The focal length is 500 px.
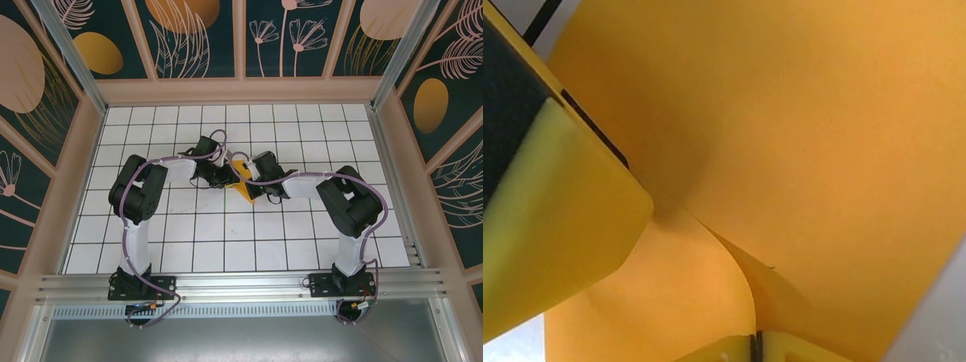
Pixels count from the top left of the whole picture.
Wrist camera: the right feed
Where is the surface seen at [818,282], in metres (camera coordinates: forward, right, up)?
(0.096, 0.019, -0.020)

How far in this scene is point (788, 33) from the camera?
10.5cm

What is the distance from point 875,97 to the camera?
0.099 m

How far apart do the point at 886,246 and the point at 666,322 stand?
0.046 meters

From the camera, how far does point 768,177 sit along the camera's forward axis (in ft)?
0.333

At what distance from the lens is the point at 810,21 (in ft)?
0.343

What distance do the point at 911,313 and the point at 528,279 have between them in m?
0.067

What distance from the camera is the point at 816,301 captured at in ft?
0.313

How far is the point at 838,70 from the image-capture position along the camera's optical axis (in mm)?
101

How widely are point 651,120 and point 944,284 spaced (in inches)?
2.70

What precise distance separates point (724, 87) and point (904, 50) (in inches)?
1.50

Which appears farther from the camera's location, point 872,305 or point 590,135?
point 872,305

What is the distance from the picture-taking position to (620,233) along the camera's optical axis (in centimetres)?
8.3

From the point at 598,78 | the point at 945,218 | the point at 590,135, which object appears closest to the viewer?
the point at 590,135

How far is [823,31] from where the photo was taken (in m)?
0.103

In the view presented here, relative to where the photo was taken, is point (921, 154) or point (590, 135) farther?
point (921, 154)

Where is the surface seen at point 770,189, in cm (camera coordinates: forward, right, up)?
(10.1, 0.9, -0.2)
